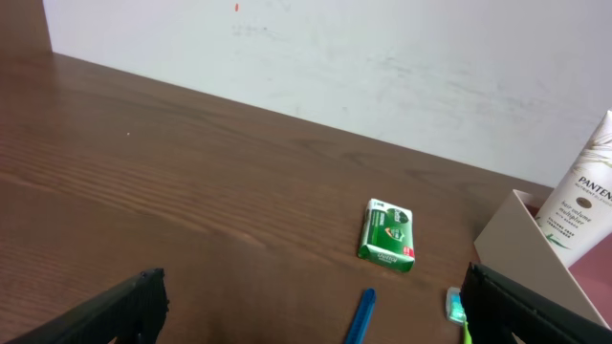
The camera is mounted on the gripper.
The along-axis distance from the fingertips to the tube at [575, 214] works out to 6.9 inches.
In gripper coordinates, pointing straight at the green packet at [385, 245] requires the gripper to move down.
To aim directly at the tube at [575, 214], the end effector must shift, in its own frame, down.
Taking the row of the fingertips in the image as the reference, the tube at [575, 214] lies above it.
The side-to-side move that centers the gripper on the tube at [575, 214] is 10.1 inches to the right.
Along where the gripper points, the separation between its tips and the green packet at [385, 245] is 7.6 inches.
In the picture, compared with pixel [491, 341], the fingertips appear higher.
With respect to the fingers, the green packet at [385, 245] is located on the right.
